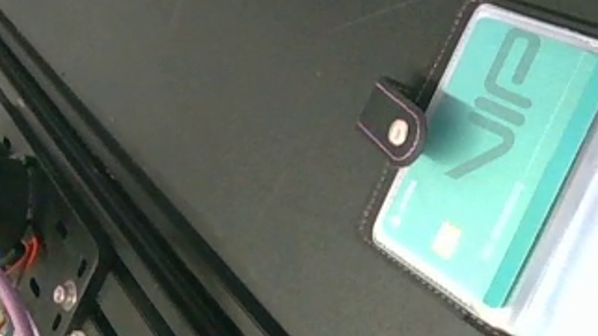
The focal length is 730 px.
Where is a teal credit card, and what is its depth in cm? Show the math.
Location: (513, 111)
Edges: (432, 281), (547, 38)
Apparent size = √((547 − 432)² + (281 − 38)²) = 269 px
Physical size ≈ 9.0 cm
Depth = focal length × physical size ÷ apparent size = 730 × 9.0 ÷ 269 = 24.4 cm
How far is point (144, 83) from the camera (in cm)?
42.2
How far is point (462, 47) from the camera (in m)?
0.26
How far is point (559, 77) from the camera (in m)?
0.23
